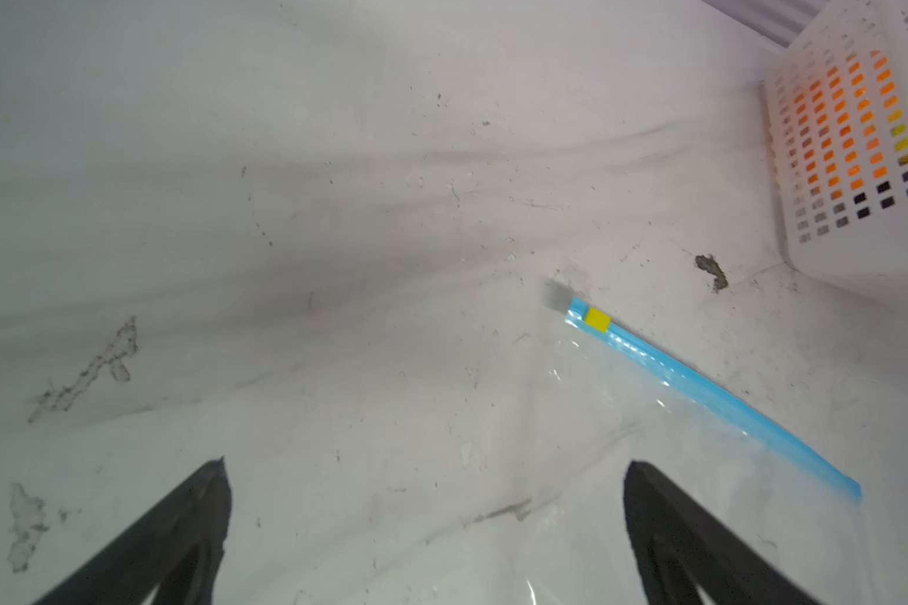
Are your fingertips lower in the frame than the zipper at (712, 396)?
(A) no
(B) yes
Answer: (B) yes
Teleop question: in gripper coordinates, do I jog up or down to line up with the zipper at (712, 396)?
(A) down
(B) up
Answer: (A) down
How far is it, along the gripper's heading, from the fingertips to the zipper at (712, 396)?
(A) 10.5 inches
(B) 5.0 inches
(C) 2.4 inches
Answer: (B) 5.0 inches
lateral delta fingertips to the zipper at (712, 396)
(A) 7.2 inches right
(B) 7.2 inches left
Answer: (A) 7.2 inches right
